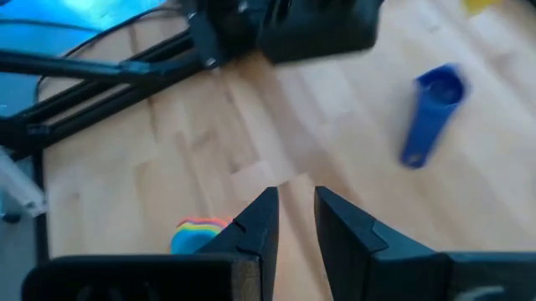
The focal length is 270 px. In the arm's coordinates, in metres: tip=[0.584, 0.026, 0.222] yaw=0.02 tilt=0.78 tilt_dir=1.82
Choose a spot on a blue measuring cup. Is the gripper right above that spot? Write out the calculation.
Blue measuring cup: pixel (429, 112)
Going straight down, the gripper lands at: (324, 241)
Gap right in the picture ≈ 0.132 m
Gap up in the picture ≈ 0.140 m
Picture right, in the arm's axes = (cos(yaw), sin(yaw)) = (cos(0.02), sin(0.02)) = (1.000, 0.020)
Picture up, in the arm's axes = (-sin(yaw), cos(yaw)) = (-0.020, 1.000)
Move = gap right × picture right + gap up × picture up = 0.132 × (1.000, 0.020) + 0.140 × (-0.020, 1.000) = (0.129, 0.143) m
New position = tip + move = (0.584, 0.026) + (0.129, 0.143) = (0.713, 0.169) m
Distance to move = √(0.129² + 0.143²) = 0.193 m
Lined up (within 0.02 m)? 0.193 ≥ 0.02, so no
